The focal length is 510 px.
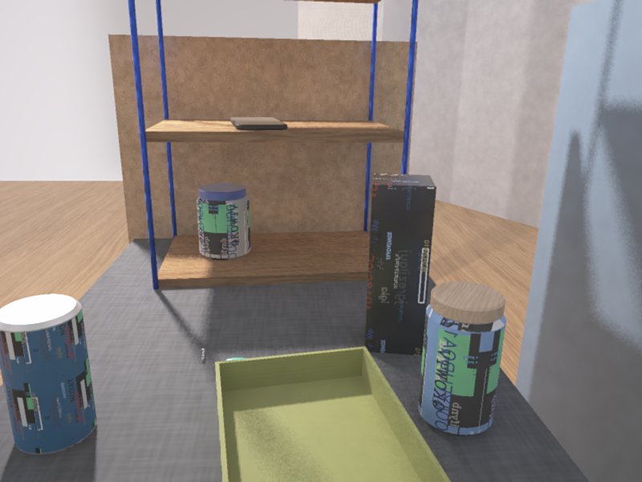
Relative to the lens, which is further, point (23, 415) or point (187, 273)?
point (187, 273)

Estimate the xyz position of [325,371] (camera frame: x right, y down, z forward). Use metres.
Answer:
(0.005, 0.138, 0.538)

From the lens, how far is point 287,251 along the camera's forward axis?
2.993 ft

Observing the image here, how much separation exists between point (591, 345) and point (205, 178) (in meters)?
0.783

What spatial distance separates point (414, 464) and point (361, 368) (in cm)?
14.3

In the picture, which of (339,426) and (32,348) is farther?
(339,426)

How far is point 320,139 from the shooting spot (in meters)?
0.745

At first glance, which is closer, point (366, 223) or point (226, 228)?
point (226, 228)

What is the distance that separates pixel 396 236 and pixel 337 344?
0.158m

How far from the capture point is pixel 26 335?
39.4 centimetres

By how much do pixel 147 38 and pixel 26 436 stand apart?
0.722m

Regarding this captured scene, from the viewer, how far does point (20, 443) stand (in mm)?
427

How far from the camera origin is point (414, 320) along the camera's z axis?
1.922 ft

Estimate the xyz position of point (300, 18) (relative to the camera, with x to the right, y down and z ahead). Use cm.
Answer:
(-10.5, -113.8, 260.8)

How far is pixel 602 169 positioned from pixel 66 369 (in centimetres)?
87.3

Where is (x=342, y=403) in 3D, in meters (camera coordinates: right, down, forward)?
(0.021, 0.160, 0.502)

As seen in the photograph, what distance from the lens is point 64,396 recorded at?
421mm

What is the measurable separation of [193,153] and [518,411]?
0.731m

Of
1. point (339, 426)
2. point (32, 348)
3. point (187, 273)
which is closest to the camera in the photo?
point (32, 348)

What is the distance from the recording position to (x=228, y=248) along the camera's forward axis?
2.783ft

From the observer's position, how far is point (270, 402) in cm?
50.1

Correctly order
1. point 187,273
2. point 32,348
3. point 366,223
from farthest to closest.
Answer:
1. point 366,223
2. point 187,273
3. point 32,348

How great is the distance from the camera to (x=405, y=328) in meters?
0.590
